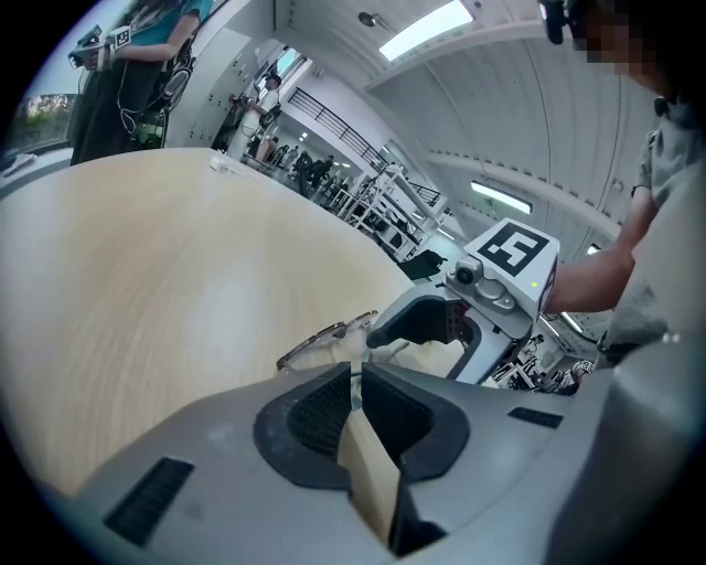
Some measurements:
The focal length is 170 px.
which is deeper point (x=446, y=141) or point (x=252, y=194)
Reply in plain English. Comparing point (x=252, y=194) and point (x=446, y=141), the more distant object is point (x=446, y=141).
Range to point (x=375, y=307)? Give it in centimetres. A rough figure will do. Reply in plain English. From the lens, point (x=375, y=307) is about 31 cm away.
Point (x=446, y=141) and point (x=413, y=272): distance? Give it in centimetres. A rough figure will do. Reply in plain English. distance from point (x=446, y=141) to point (x=413, y=272) is roughly 285 cm
Could you estimate how far point (x=261, y=267) is from the camera? Give it in centimetres. A rough figure will do. Reply in plain English. The estimated depth of point (x=261, y=267) from the camera is 18 cm.
